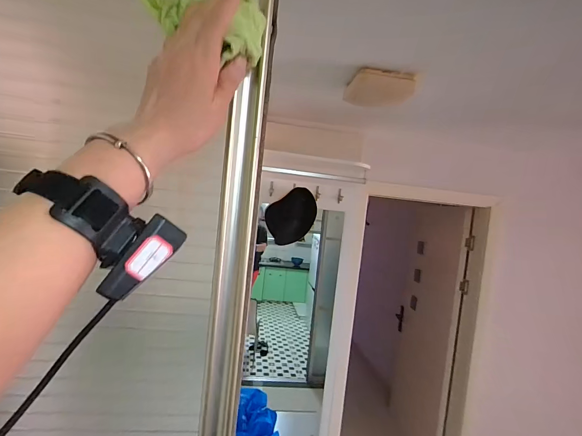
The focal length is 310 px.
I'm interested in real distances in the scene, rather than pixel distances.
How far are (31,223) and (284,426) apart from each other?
2439 millimetres

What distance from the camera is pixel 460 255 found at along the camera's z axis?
6.878 ft

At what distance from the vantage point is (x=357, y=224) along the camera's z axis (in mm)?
1751

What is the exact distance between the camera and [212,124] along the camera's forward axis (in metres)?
0.265

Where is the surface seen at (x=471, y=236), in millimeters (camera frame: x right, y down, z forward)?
(1192, 121, 2045)

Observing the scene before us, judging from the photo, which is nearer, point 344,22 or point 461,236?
point 344,22

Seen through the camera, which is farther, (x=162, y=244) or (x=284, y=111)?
(x=284, y=111)

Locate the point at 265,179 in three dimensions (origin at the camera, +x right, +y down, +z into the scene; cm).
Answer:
(-13.8, -20.9, 166.4)

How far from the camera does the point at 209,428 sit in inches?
12.60

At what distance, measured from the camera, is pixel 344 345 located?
70.64 inches

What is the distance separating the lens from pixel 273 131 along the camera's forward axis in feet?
4.951

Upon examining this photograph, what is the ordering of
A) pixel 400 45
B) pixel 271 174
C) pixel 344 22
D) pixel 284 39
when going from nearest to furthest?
pixel 400 45, pixel 344 22, pixel 284 39, pixel 271 174

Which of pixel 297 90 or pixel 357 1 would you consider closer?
pixel 357 1

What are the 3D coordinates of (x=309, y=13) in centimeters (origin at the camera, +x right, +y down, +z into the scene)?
(7.6, -83.2, 125.7)

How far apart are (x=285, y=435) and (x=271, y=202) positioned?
161.1 cm

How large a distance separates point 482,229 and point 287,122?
143.8 centimetres

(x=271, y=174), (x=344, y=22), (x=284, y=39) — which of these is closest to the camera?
(x=344, y=22)

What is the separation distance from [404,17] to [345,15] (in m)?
0.240

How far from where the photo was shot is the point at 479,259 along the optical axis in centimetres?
199.5

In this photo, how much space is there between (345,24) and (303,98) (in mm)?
323

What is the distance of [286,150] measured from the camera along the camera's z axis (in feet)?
5.117

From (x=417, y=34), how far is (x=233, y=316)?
3.668 ft

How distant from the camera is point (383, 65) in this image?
3.762ft
